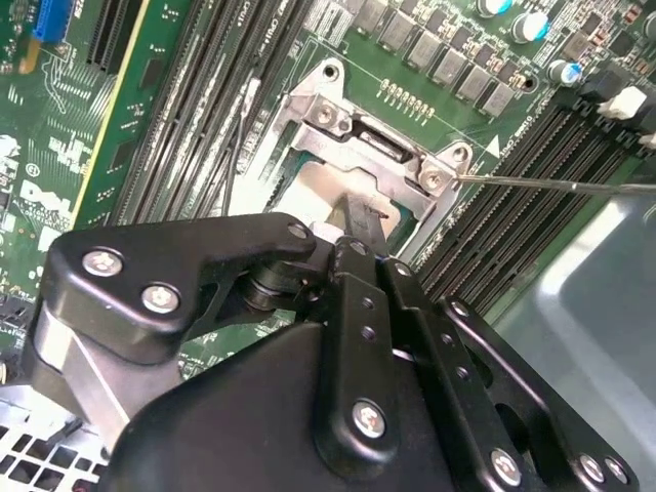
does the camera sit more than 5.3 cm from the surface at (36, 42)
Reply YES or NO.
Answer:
YES
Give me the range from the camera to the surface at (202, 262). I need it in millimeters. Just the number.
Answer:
81
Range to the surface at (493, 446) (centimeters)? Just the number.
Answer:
6.9
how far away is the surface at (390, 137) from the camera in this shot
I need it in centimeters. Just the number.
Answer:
14.6
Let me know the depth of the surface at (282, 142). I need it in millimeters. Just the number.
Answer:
150
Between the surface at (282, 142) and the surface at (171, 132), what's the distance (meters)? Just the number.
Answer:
0.040
